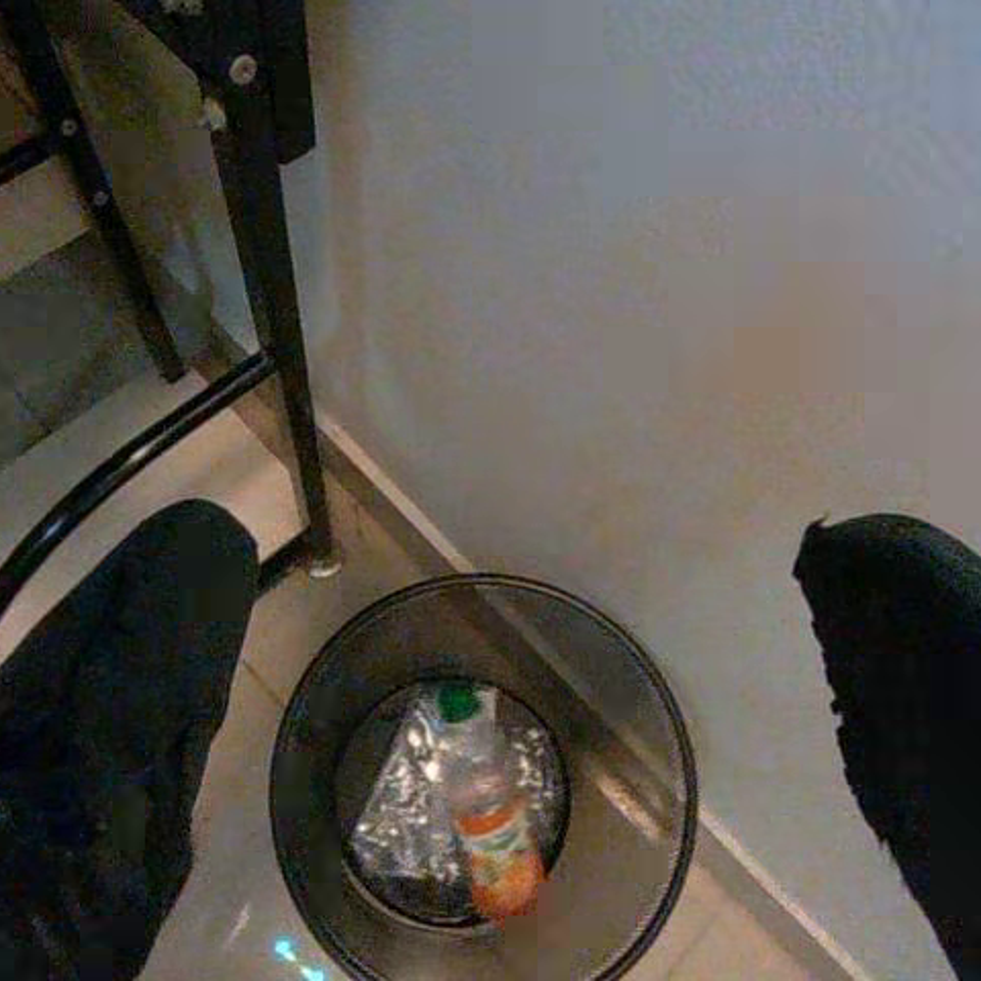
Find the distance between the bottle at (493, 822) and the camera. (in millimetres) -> ~649 millimetres
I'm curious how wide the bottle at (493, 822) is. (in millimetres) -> ~56 millimetres
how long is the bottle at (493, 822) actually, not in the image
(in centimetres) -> ~18.1 centimetres
